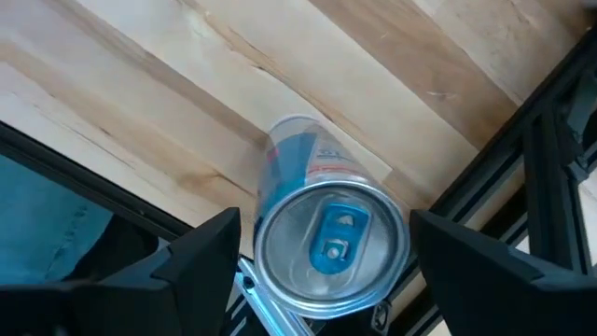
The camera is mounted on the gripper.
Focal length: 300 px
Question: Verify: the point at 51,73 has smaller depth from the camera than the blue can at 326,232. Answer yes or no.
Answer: No.

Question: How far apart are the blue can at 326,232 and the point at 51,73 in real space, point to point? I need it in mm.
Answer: 220 millimeters.

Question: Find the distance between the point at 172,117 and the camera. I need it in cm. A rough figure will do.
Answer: 22 centimeters.

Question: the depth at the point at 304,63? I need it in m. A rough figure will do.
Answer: 0.21 meters.

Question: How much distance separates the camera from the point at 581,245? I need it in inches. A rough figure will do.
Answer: 6 inches.

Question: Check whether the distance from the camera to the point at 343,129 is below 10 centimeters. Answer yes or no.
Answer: No.

